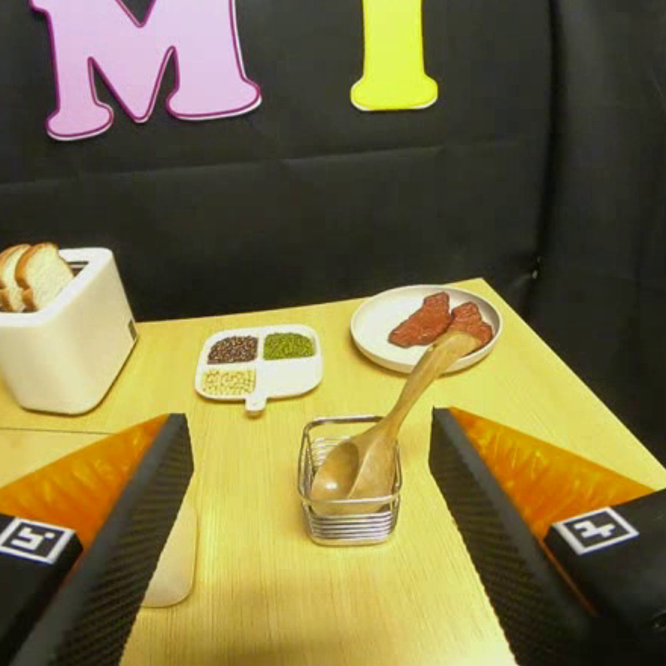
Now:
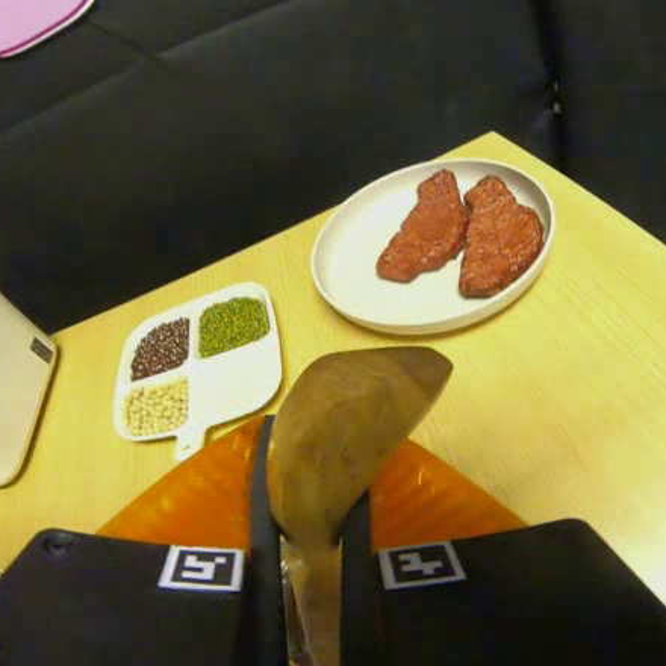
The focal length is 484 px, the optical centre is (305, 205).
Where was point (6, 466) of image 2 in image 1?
[90, 399]
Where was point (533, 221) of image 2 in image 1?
[488, 331]
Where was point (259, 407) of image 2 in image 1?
[302, 394]
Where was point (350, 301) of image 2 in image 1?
[375, 350]
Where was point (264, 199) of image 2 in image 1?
[311, 278]
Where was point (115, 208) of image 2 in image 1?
[209, 252]
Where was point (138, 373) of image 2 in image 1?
[214, 360]
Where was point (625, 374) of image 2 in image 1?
[518, 411]
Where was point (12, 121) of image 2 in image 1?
[162, 165]
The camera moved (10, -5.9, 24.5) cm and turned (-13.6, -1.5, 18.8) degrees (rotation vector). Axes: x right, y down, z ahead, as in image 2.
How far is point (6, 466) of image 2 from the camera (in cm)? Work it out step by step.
Match in image 1: (90, 399)
Lens distortion: too large to triangulate
Depth by eye ≈ 31.5 cm
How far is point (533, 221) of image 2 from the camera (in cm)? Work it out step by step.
Match in image 1: (488, 331)
Lens distortion: too large to triangulate
Depth by eye ≈ 33.5 cm
